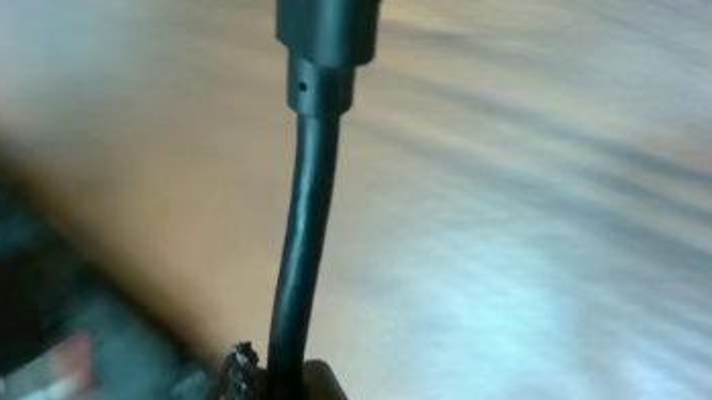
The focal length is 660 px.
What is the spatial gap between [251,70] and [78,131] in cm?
13.7

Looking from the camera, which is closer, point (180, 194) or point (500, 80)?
point (500, 80)

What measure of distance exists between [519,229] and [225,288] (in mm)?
154

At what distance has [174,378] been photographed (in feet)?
1.10

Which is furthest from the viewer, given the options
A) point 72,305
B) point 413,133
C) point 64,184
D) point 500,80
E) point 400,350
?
point 64,184

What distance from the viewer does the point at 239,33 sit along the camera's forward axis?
27.7cm

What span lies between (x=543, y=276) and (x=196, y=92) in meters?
0.17

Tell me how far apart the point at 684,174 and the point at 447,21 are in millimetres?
88

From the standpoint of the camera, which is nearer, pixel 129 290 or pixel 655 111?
pixel 655 111

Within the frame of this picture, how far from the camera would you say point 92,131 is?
0.35 metres

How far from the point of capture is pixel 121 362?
34.6cm

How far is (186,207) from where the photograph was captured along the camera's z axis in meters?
0.33

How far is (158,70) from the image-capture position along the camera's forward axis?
1.017 feet

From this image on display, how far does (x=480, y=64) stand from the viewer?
0.23 metres

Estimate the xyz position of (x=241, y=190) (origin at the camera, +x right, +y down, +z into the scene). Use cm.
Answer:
(-5.3, -0.4, 30.2)

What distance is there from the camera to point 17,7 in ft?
1.17

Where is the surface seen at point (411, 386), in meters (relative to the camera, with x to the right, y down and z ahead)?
(0.022, 0.076, 0.280)

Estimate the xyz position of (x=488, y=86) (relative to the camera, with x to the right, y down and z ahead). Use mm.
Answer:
(44, -39, 227)

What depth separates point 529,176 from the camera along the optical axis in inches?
9.00

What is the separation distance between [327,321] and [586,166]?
0.435 ft

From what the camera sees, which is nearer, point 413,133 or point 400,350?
point 413,133

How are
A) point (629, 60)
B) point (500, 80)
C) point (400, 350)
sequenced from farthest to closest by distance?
point (400, 350)
point (500, 80)
point (629, 60)

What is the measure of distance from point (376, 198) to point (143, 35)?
5.63 inches
